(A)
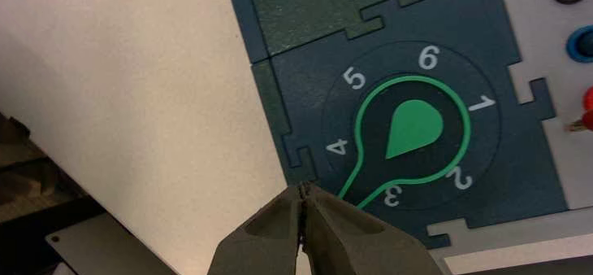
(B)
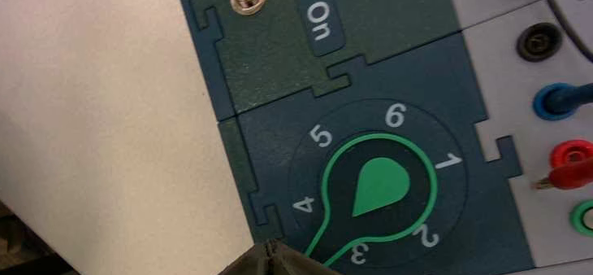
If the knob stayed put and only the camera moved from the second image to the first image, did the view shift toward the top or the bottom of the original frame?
the bottom
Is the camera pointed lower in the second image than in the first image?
no
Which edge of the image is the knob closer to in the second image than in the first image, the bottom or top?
bottom
